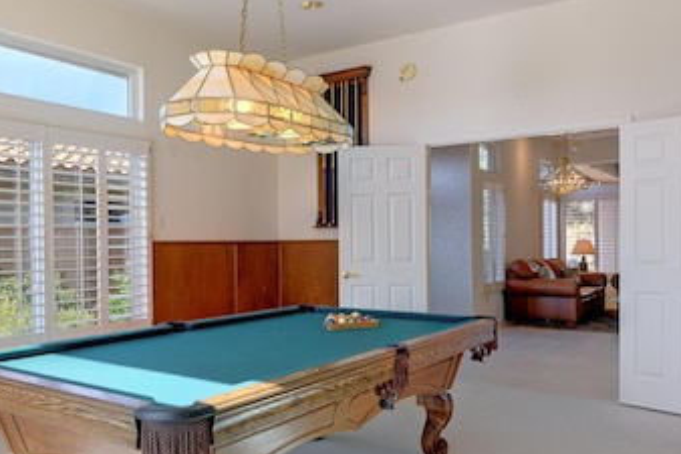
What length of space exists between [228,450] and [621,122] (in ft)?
13.9

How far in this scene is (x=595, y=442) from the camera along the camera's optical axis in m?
4.04

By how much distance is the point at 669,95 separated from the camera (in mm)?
4955

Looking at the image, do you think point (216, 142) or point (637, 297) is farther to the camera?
point (637, 297)

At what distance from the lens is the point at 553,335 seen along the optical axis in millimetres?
8518

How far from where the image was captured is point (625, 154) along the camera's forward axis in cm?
498

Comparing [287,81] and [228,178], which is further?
[228,178]

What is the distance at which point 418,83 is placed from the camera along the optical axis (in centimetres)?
595

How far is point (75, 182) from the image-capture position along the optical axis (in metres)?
4.56

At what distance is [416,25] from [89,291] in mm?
3539

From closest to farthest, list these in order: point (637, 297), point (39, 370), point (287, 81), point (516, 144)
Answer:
1. point (39, 370)
2. point (287, 81)
3. point (637, 297)
4. point (516, 144)

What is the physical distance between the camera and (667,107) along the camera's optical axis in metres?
4.95

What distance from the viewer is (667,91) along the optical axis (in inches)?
195

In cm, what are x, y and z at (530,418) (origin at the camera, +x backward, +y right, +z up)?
(-456, 129, -132)

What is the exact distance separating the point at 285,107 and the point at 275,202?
4105 millimetres

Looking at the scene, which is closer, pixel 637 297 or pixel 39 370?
pixel 39 370

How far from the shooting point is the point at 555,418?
15.0ft

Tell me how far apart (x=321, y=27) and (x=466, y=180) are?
404 cm

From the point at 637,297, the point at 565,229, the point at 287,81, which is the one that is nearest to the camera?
the point at 287,81

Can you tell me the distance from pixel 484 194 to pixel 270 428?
7.91 meters

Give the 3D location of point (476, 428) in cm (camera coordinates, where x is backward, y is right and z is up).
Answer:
(-429, 87, -132)

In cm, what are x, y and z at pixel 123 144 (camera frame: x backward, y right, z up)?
(-498, -174, 66)

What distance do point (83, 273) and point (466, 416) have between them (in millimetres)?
2953
